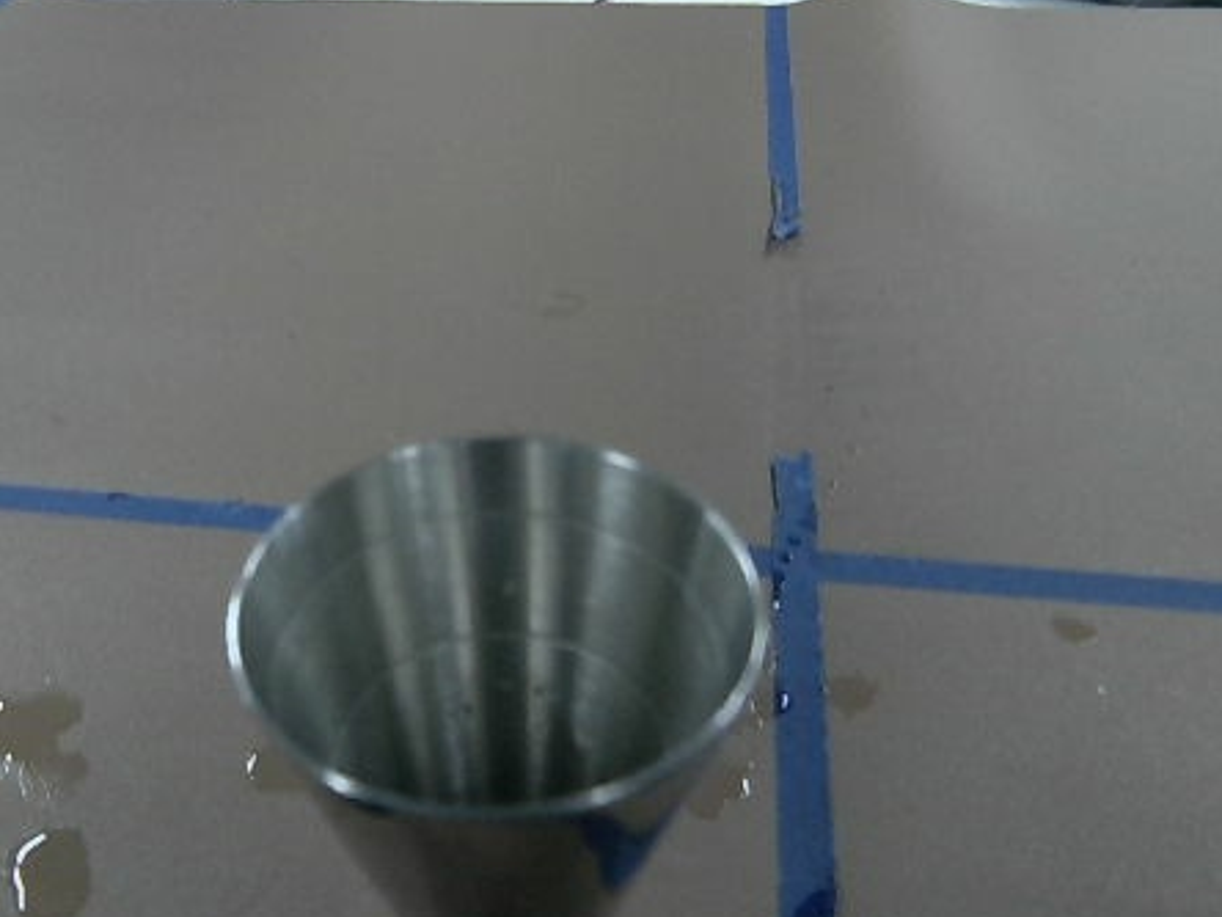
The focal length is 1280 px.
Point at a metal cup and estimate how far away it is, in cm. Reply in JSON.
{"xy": [496, 637], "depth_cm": 14.6}
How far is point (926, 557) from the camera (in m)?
0.289
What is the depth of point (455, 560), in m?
0.143
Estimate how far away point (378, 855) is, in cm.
12.3
